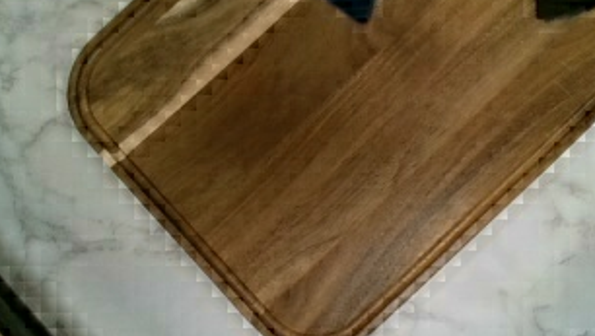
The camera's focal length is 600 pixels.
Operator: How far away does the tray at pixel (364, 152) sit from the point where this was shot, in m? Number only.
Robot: 0.451
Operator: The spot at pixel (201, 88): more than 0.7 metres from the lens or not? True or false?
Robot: False
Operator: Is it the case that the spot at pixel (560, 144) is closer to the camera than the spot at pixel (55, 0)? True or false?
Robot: True
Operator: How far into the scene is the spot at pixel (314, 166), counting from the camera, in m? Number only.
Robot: 0.454
